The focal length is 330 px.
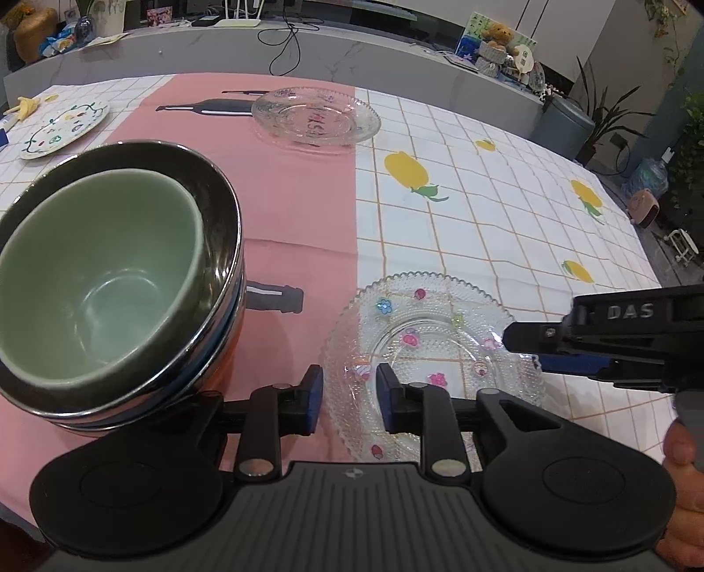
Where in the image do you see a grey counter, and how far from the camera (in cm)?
[352,49], 107.9 cm

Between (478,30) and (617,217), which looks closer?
(617,217)

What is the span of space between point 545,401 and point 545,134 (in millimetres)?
1509

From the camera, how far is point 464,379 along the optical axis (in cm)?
19.8

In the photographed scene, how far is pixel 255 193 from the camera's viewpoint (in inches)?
9.89

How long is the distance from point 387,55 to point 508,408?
1.451 m

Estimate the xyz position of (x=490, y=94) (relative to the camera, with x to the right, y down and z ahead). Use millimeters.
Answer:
(632, -918, 1210)

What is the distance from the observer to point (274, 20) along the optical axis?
1.058m

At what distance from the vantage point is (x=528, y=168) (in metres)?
0.410

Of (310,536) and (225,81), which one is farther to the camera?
(225,81)

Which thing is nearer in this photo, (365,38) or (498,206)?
(498,206)

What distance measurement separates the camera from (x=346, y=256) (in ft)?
0.767

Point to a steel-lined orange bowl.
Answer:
(220, 247)

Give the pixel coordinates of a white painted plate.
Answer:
[64, 128]

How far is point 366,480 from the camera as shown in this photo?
2.25 inches

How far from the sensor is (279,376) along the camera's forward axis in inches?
6.89

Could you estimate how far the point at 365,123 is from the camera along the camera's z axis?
0.348m

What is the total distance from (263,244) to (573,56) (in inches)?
78.45

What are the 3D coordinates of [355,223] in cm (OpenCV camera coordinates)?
(0.2, -5.6, 25.5)

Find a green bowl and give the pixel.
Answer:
(97, 273)

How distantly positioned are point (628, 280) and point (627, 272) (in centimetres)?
2.1
